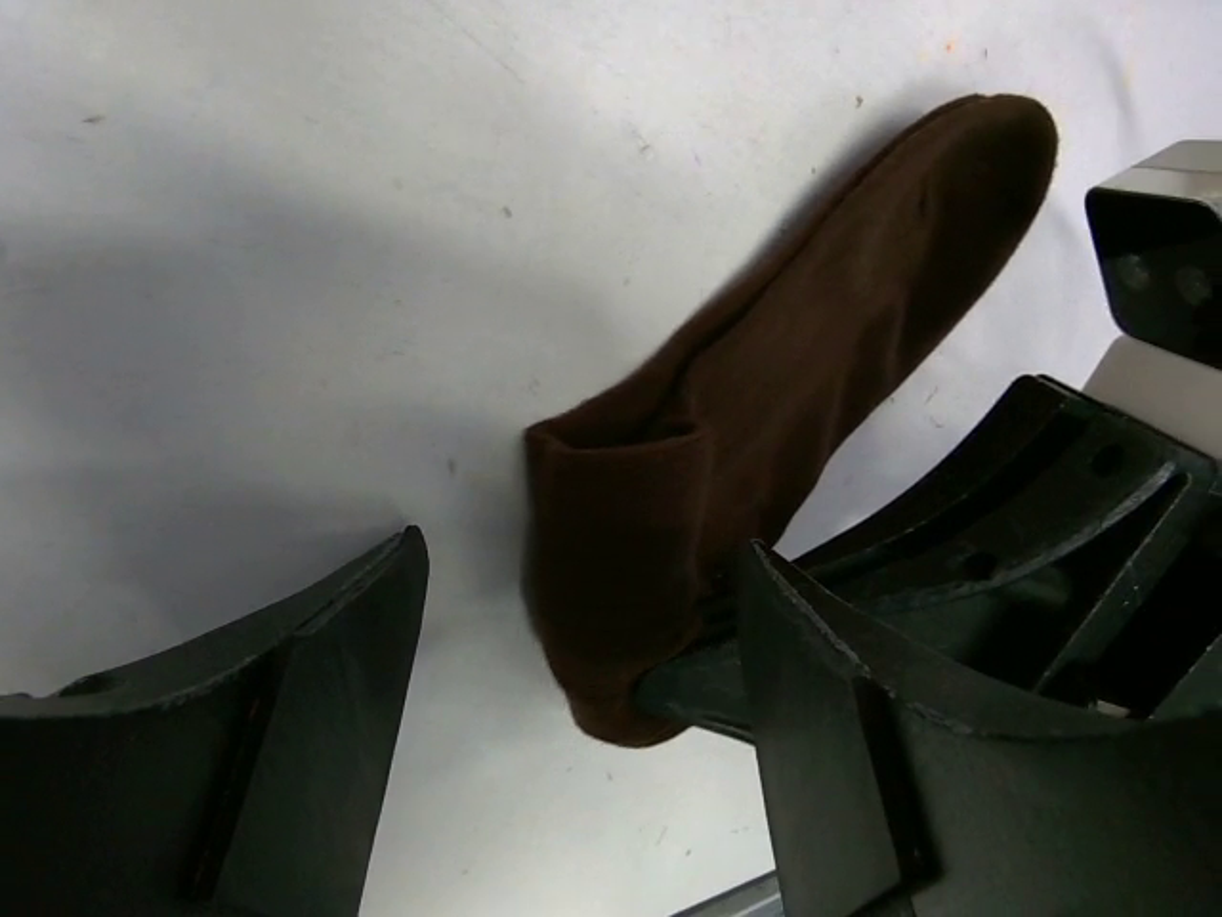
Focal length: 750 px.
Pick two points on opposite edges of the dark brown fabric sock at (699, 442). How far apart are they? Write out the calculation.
Real size ~ 17.9 cm
Endpoints: (549, 658), (928, 115)
Size in pixels = sqrt((928 - 549)**2 + (658 - 115)**2) = 662 px
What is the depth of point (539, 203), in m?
0.14
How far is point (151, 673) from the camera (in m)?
0.08
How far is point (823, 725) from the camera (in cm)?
8.7
